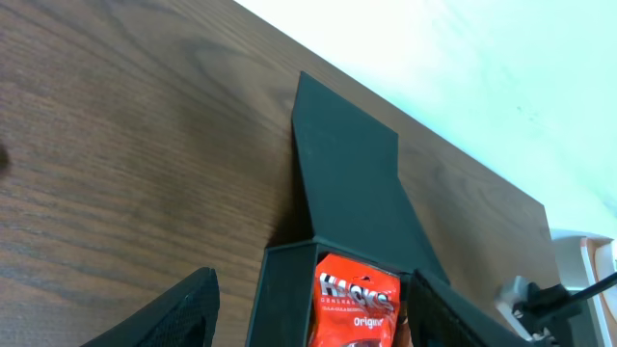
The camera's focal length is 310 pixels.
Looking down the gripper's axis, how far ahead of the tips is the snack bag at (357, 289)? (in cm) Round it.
14
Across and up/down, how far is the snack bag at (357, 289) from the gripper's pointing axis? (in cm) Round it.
right by 4 and down by 15
